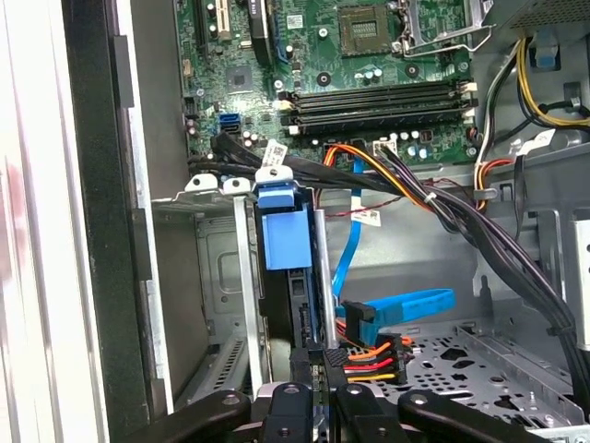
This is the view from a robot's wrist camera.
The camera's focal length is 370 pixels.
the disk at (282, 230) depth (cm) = 17.0
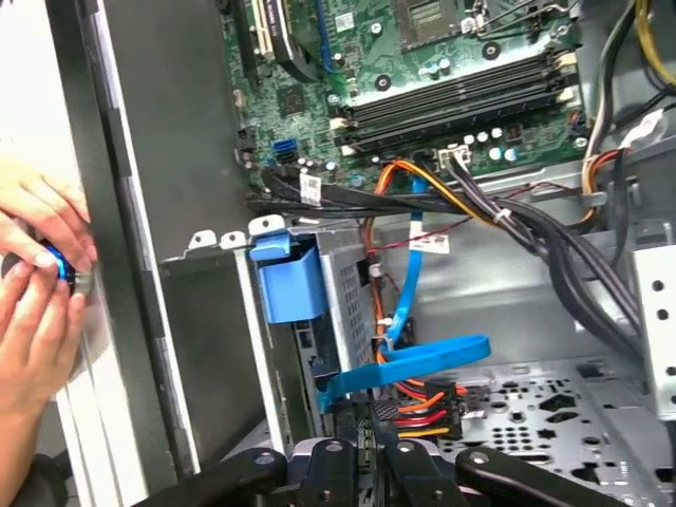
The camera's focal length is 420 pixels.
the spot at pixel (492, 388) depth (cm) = 29.6
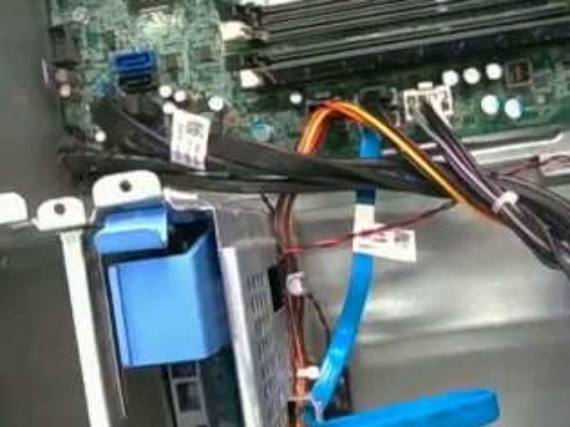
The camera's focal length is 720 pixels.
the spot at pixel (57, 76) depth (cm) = 31.9
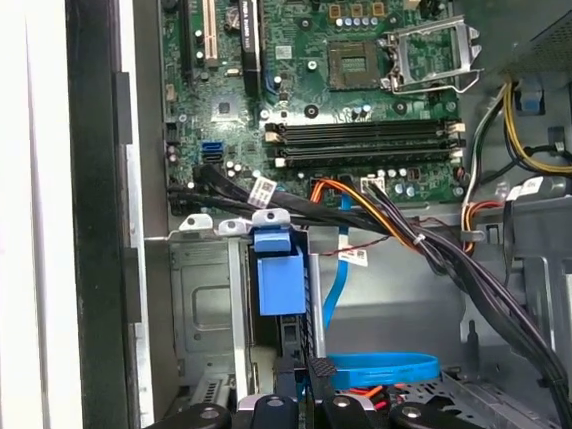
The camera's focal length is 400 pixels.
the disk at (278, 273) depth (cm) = 18.0
